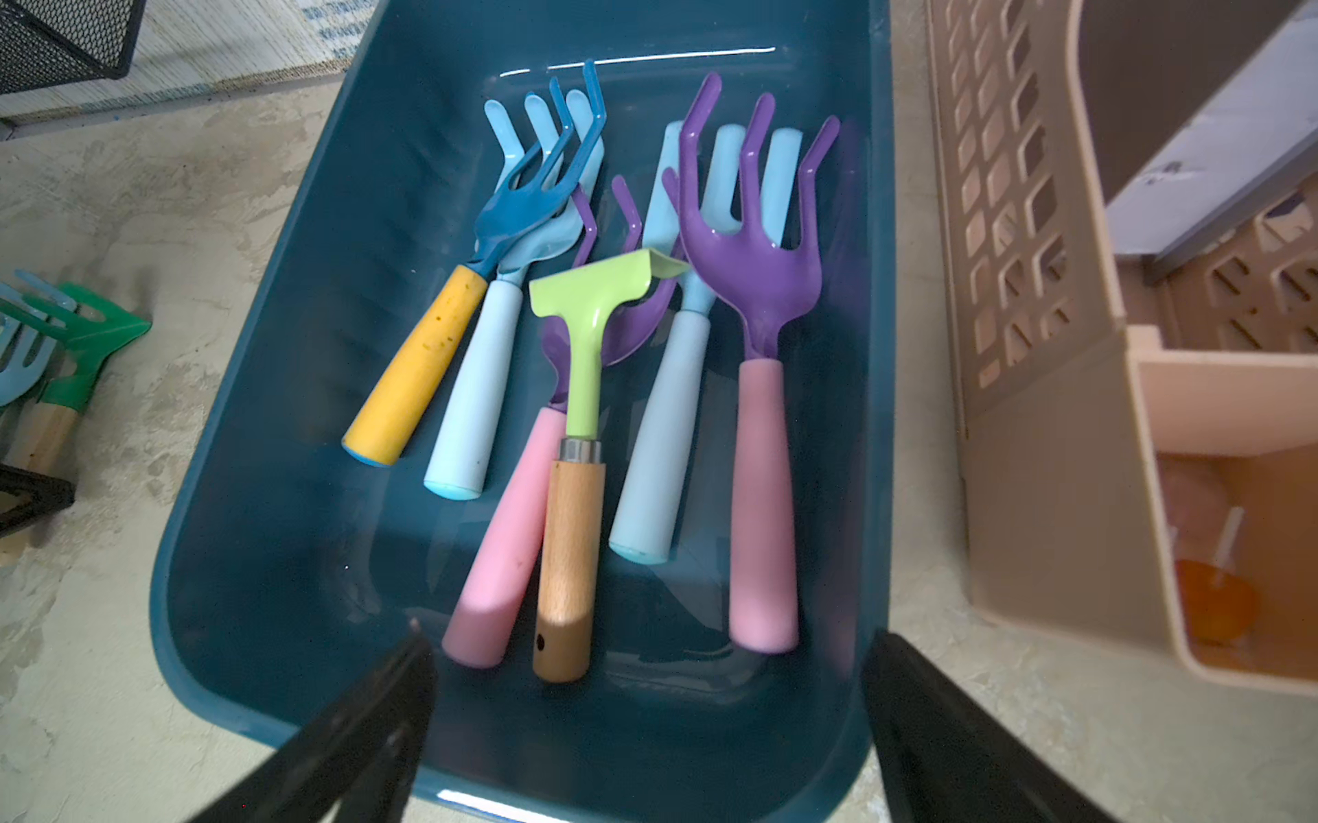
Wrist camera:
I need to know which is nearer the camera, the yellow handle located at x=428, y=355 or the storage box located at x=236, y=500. storage box
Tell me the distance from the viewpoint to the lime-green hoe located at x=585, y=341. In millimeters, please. 195
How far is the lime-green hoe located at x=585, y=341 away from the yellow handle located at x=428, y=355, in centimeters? 9.3
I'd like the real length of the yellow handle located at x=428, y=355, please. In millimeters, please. 103
